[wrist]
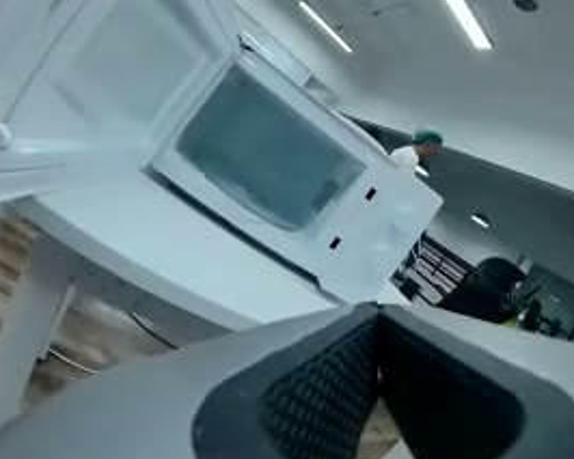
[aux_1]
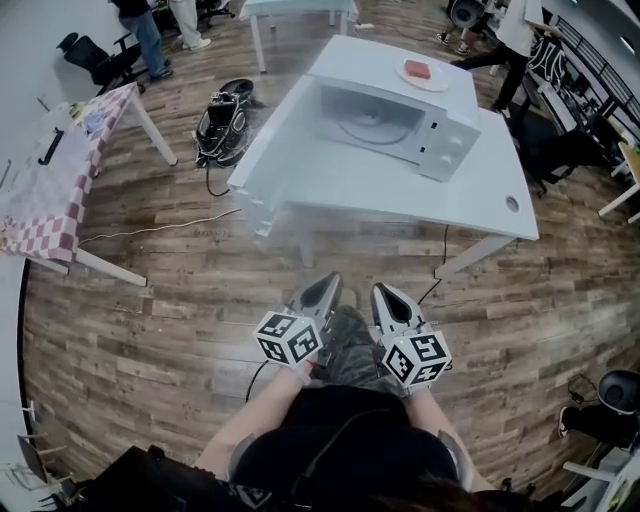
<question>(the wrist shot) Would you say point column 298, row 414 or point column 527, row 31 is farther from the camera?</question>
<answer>Point column 527, row 31.</answer>
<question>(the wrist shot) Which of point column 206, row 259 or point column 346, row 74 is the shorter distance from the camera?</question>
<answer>Point column 206, row 259.</answer>
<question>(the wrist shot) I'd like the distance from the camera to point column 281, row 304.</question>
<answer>43.2 centimeters.</answer>
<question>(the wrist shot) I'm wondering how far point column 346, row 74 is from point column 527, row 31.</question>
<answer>316.1 centimeters.</answer>
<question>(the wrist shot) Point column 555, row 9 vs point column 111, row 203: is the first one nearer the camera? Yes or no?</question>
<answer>No.</answer>
